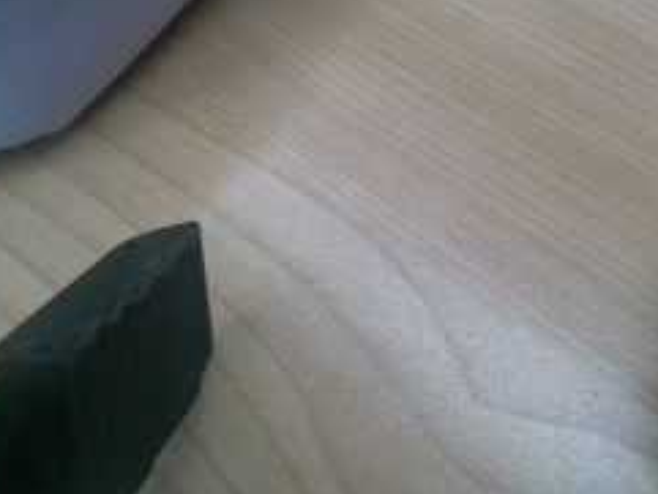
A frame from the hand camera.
Operator: Of point x=520, y=397 and point x=449, y=118, which has the smaller depth?
Robot: point x=520, y=397
Operator: In terms of distance from the camera, by what margin does point x=110, y=140 exceed point x=462, y=421 (inches)?
Robot: 1.3
Operator: From this vantage point, how far off is point x=517, y=83 (inches)?
Robot: 4.8
Operator: When you look at this photo, can you tell me which of the two, point x=416, y=6 or point x=405, y=195, is positioned farther away from the camera that took it?
Robot: point x=416, y=6
